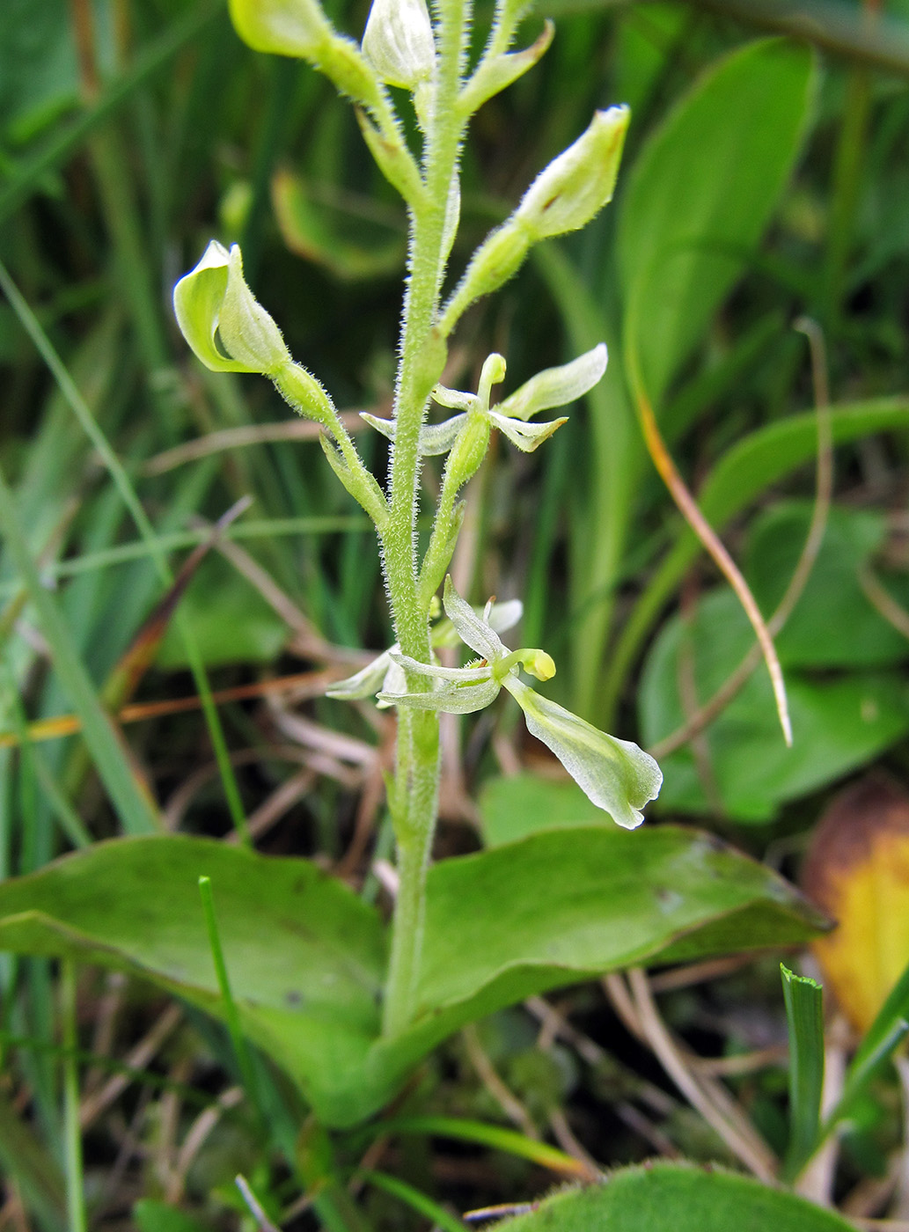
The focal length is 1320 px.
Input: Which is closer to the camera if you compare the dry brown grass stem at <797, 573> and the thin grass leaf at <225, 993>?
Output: Comparing the dry brown grass stem at <797, 573> and the thin grass leaf at <225, 993>, the smaller distance from the camera belongs to the thin grass leaf.
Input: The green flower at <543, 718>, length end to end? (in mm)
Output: Based on the photo, the length of the green flower at <543, 718> is estimated at 18 mm.
